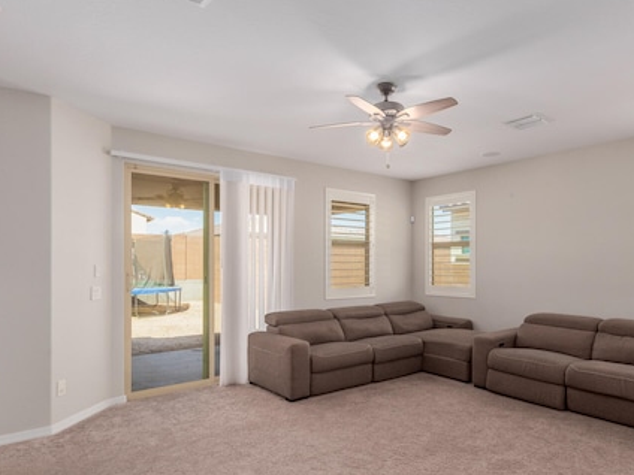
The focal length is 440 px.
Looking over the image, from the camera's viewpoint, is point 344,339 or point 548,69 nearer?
point 548,69

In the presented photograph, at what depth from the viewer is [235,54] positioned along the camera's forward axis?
301 centimetres

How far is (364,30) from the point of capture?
2.61m

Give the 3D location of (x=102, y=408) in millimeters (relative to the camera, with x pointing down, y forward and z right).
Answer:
(1668, 4401, -2044)

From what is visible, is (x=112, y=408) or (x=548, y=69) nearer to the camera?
(x=548, y=69)

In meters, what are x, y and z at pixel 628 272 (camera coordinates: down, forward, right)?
(0.38, 4.33, 3.37)

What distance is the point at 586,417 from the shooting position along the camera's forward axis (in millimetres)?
3674

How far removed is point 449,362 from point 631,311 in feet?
6.85

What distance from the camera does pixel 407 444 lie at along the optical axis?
10.8 ft

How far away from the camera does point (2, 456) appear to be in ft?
11.2

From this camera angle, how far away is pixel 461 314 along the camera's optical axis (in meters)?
6.17

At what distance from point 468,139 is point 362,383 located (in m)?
3.00

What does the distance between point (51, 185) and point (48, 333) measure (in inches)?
48.6

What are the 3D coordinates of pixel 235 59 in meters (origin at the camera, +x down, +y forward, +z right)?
(-1.19, 3.07, -0.52)

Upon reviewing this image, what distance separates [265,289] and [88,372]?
202 cm

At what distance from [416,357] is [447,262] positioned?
5.59ft

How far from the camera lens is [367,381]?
16.3 feet

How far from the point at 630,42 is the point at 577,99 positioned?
3.00 ft

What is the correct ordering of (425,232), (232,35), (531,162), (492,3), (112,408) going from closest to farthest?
1. (492,3)
2. (232,35)
3. (112,408)
4. (531,162)
5. (425,232)

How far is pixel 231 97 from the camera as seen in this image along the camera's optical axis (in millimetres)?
3778

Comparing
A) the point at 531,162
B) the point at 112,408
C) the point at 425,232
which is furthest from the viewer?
the point at 425,232

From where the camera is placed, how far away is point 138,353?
5073mm

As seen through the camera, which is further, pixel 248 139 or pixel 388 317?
pixel 388 317
